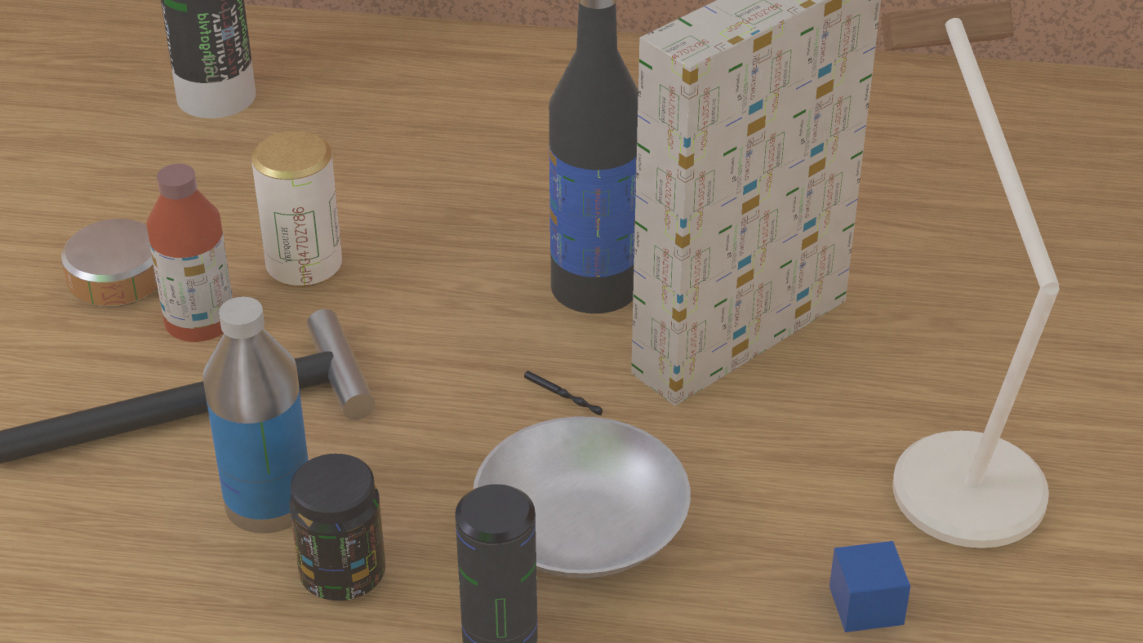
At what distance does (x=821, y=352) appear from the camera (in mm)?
1612

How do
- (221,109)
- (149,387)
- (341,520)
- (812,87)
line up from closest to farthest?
1. (341,520)
2. (812,87)
3. (149,387)
4. (221,109)

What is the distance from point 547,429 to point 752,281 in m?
0.204

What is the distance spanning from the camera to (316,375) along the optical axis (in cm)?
156.6

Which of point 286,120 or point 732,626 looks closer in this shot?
point 732,626

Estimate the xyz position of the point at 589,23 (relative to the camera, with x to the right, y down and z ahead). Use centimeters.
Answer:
(1.4, -22.7, 149.1)

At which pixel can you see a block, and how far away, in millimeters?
[869, 586], 1362 millimeters

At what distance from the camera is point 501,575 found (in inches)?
51.09

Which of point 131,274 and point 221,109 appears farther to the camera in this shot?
point 221,109

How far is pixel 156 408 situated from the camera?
1531mm

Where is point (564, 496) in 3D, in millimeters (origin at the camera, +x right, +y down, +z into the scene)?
(-5, 133, 1482)

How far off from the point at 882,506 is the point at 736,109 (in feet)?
1.056

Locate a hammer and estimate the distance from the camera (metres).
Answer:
[192,400], 1.538 metres

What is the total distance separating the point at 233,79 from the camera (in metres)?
1.850

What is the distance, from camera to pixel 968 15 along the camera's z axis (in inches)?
55.15

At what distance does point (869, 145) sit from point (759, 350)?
0.319 meters

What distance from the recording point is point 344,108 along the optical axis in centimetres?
188.0

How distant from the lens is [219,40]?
5.954 ft

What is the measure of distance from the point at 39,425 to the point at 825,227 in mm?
637
